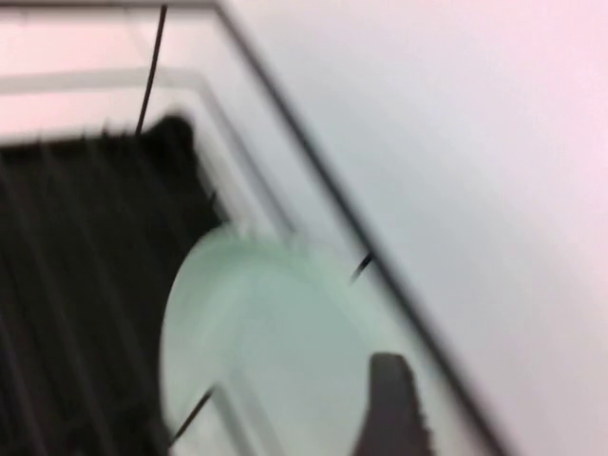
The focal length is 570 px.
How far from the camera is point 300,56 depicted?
381 mm

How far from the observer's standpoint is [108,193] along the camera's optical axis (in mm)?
355

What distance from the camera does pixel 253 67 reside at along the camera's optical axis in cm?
42.4

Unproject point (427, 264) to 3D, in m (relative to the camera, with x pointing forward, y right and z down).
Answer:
(0.350, 0.080, 0.019)

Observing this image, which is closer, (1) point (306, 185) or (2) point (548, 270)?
(2) point (548, 270)

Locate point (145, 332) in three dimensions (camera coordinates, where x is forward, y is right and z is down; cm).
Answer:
(31.8, -8.3, 5.5)

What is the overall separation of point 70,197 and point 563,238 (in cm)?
27.2

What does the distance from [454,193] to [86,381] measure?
220 mm

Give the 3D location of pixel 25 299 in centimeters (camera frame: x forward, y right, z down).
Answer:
(30.7, -14.4, 3.5)

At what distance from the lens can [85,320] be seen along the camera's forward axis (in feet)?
1.022

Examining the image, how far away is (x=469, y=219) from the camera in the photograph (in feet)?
1.034

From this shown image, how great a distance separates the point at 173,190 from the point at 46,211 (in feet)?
0.256

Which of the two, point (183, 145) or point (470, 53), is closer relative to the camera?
point (470, 53)

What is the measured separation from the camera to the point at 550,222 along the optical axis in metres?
0.280

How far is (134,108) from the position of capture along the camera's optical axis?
1.309ft

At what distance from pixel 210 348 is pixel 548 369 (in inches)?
7.24

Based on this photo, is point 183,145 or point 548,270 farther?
point 183,145

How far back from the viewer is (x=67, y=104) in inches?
14.89

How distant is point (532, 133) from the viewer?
0.891 feet

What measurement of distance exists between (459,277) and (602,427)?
0.104 m

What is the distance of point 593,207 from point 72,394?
0.870ft
